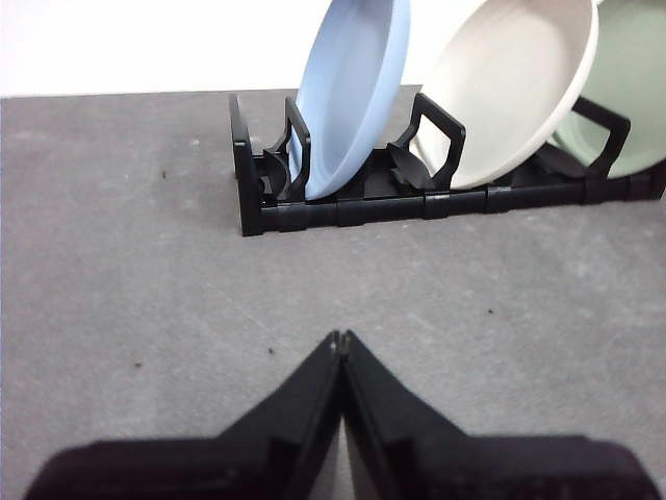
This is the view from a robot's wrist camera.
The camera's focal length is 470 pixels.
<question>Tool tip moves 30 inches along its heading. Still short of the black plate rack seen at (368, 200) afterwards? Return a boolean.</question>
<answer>false</answer>
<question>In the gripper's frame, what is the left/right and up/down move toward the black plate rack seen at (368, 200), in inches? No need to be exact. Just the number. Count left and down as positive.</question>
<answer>[-1, 1]</answer>
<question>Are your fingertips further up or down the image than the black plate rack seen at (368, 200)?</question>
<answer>down</answer>
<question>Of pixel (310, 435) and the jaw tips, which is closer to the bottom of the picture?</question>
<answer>pixel (310, 435)</answer>
